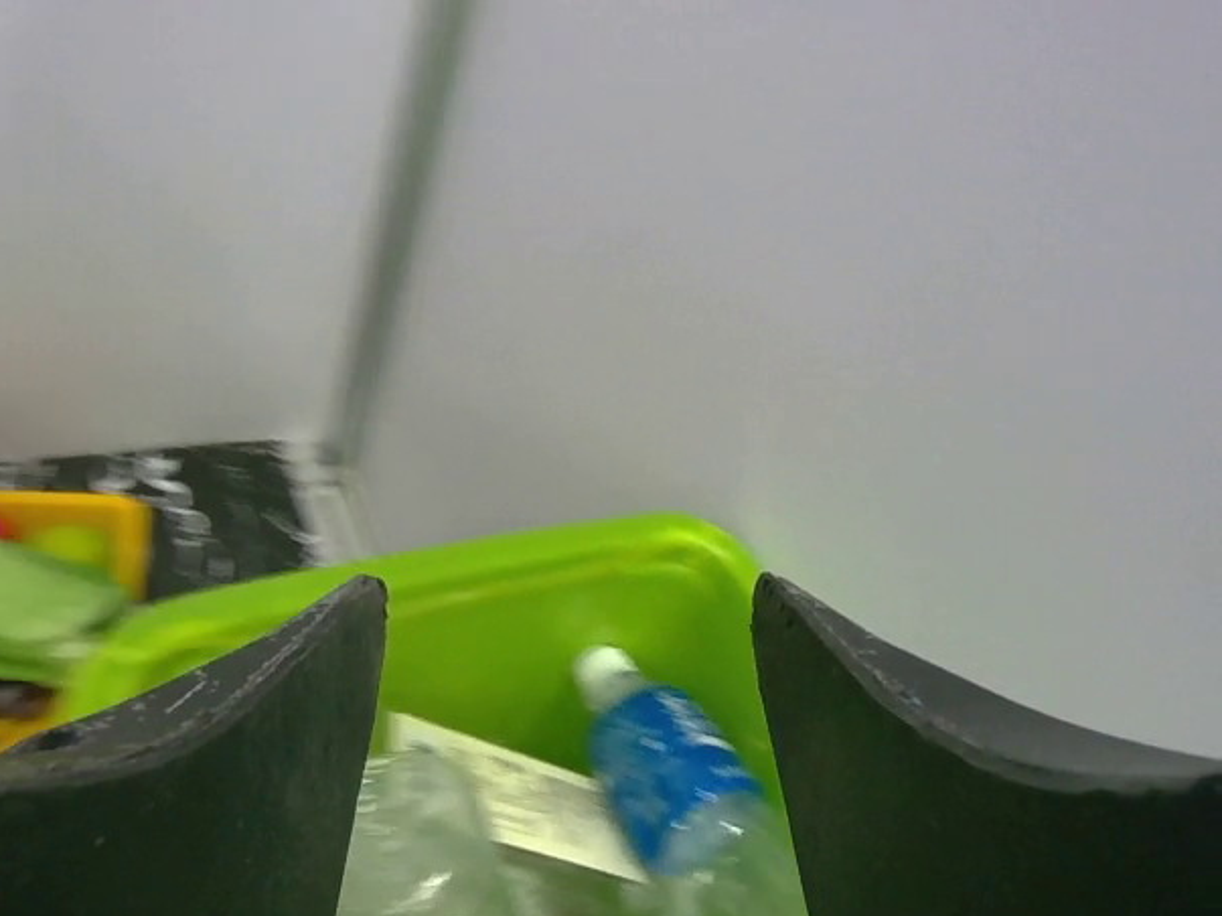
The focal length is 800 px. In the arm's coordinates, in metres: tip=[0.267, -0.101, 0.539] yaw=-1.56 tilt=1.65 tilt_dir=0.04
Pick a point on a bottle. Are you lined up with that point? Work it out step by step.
Bottle: pixel (702, 829)
Where the gripper would land, going straight down: (408, 895)
Offset right in the image ≈ 0.134 m
Offset up in the image ≈ 0.055 m
Image right, in the arm's axes = (cos(yaw), sin(yaw)) = (cos(-1.56), sin(-1.56)) = (0.011, -1.000)
Image up, in the arm's axes = (-sin(yaw), cos(yaw)) = (1.000, 0.011)
Move = offset right · image right + offset up · image up = 0.134 · (0.011, -1.000) + 0.055 · (1.000, 0.011) = (0.056, -0.133) m
Target = tip + move = (0.267, -0.101) + (0.056, -0.133) = (0.323, -0.234) m
Length of the move = √(0.056² + (-0.133)²) = 0.144 m
Lined up (within 0.02 m)? 0.144 ≥ 0.02, so no
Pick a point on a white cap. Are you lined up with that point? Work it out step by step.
White cap: pixel (602, 667)
Where the gripper would land, going straight down: (408, 895)
Offset right in the image ≈ 0.093 m
Offset up in the image ≈ 0.140 m
Image right, in the arm's axes = (cos(yaw), sin(yaw)) = (cos(-1.56), sin(-1.56)) = (0.011, -1.000)
Image up, in the arm's axes = (-sin(yaw), cos(yaw)) = (1.000, 0.011)
Move = offset right · image right + offset up · image up = 0.093 · (0.011, -1.000) + 0.140 · (1.000, 0.011) = (0.141, -0.091) m
Target = tip + move = (0.267, -0.101) + (0.141, -0.091) = (0.408, -0.192) m
Length of the move = √(0.141² + (-0.091)²) = 0.168 m
Lined up (within 0.02 m)? 0.168 ≥ 0.02, so no
